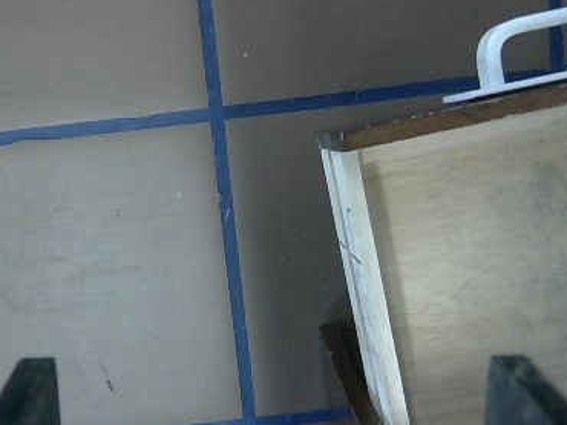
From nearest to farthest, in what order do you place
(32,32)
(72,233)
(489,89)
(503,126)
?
(489,89)
(503,126)
(32,32)
(72,233)

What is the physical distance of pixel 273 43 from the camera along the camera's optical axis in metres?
0.490

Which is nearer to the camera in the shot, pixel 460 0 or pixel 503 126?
pixel 503 126

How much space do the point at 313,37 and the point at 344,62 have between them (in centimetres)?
2.7

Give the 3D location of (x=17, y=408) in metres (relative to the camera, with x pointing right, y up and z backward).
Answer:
(-0.045, -0.034, -0.120)

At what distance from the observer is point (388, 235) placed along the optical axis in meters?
0.402

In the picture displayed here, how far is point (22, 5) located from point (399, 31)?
25.7cm

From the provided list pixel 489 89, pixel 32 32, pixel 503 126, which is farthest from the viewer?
pixel 32 32

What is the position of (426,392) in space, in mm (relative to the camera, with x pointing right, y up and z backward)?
(80, -100, -414)

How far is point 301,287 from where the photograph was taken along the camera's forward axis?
52.9 centimetres

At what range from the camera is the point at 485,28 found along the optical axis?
503 mm

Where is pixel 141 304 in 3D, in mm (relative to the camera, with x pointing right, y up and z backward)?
(-104, -67, -520)

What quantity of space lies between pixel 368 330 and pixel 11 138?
0.914ft

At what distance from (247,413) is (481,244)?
0.237 m

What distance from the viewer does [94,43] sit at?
1.563 feet

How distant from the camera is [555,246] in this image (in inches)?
16.18

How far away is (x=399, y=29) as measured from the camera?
497 millimetres

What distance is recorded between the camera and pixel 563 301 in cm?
41.5

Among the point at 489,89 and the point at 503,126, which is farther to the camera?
the point at 503,126

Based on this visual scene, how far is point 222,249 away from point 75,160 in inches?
4.81

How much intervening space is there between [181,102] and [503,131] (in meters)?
0.213

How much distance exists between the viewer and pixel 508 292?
1.351 ft
